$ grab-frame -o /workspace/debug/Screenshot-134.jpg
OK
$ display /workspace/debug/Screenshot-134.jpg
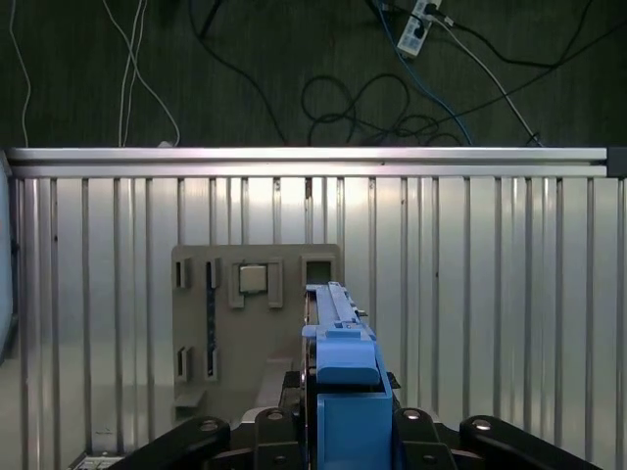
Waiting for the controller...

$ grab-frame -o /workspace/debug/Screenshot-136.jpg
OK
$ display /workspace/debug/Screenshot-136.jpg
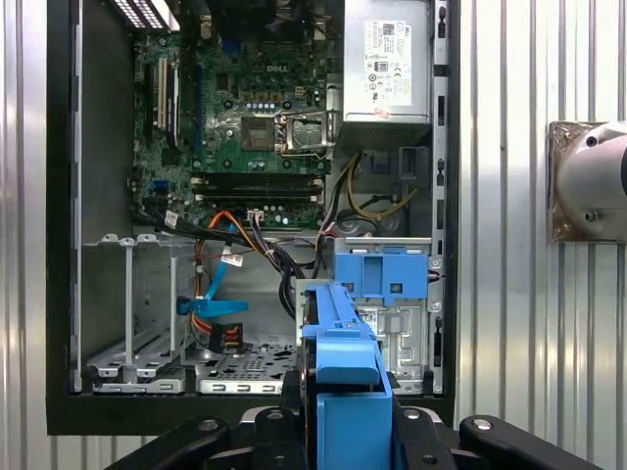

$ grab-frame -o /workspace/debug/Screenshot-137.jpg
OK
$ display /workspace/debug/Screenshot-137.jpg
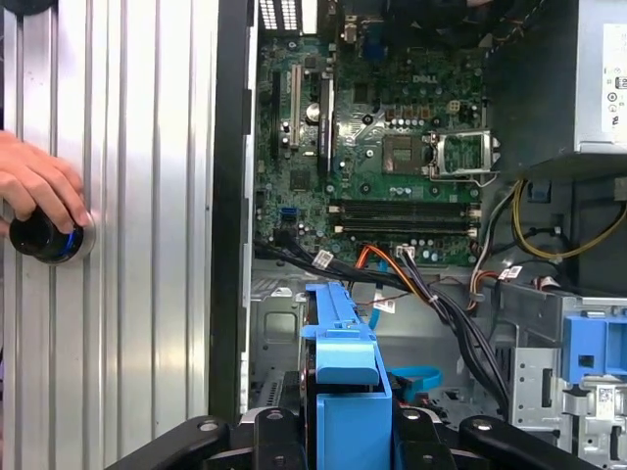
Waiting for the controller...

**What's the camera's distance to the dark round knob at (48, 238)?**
About 39.5 centimeters.

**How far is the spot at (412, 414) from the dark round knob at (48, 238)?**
About 41.4 centimeters.

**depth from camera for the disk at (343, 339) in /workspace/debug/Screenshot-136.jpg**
About 13.0 centimeters.

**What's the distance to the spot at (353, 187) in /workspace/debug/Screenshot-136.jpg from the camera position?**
About 50.1 centimeters.

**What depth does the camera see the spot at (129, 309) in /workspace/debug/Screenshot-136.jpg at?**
About 35.3 centimeters.

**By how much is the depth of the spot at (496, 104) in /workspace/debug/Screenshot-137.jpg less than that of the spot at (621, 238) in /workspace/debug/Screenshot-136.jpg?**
8.1 centimeters.

